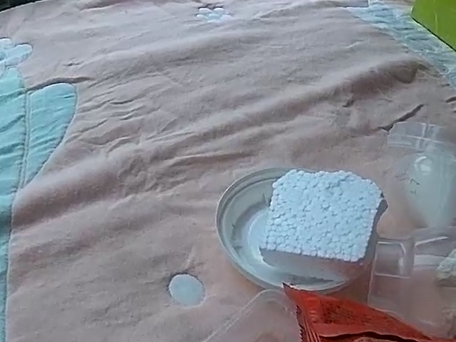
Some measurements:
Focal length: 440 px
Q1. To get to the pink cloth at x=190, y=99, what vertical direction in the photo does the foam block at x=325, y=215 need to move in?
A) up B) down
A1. A

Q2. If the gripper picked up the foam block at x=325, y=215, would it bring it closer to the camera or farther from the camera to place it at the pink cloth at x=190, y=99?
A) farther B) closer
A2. A

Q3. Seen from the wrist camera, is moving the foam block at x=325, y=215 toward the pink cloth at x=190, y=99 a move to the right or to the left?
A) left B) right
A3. A

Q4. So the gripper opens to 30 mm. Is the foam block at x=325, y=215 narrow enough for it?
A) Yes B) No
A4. B

